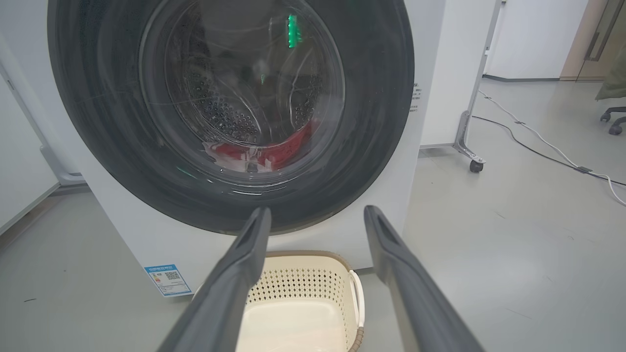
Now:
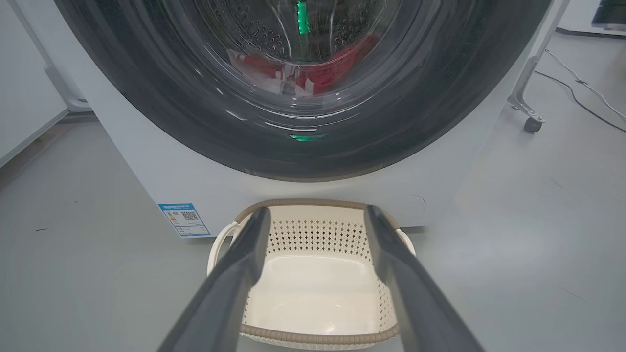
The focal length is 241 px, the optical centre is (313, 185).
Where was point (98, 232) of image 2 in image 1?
[85, 298]
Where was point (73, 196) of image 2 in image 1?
[62, 265]
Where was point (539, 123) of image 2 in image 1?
[480, 164]
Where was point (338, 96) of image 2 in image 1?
[292, 167]
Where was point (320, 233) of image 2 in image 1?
[290, 281]
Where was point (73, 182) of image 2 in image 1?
[62, 252]
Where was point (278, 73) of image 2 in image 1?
[243, 156]
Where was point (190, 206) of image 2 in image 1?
[173, 267]
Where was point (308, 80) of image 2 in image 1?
[266, 159]
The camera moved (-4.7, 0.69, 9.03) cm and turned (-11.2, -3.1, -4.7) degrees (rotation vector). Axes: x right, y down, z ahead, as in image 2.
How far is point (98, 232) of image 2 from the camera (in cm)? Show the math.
Match in image 1: (85, 298)
Lens distortion: too large to triangulate
Depth by eye ~ 49.6 cm
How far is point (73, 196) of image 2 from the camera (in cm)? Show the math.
Match in image 1: (62, 265)
Lens distortion: too large to triangulate
Depth by eye ~ 55.2 cm
